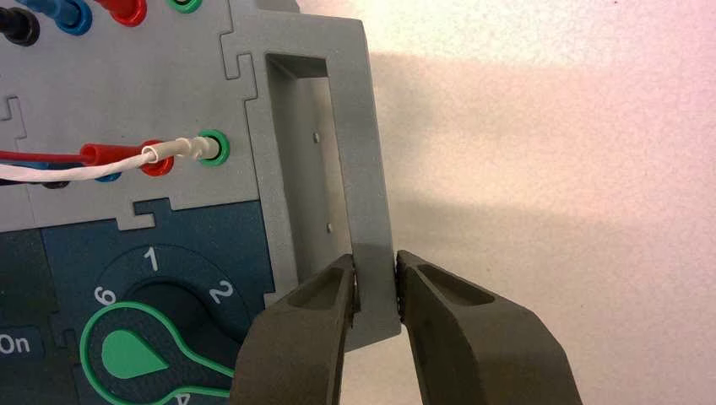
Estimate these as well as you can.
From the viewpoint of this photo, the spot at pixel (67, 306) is 0.153 metres away.
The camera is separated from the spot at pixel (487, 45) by 0.203 metres.
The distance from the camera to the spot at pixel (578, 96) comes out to 0.200 metres.
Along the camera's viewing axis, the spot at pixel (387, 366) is 0.229 metres out.
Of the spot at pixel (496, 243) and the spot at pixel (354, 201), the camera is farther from the spot at pixel (496, 243).
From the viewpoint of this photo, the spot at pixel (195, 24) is 0.130 metres away.
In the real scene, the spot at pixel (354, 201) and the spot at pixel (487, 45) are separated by 0.137 metres, point to point.
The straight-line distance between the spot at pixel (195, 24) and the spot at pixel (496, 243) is 0.188 metres.
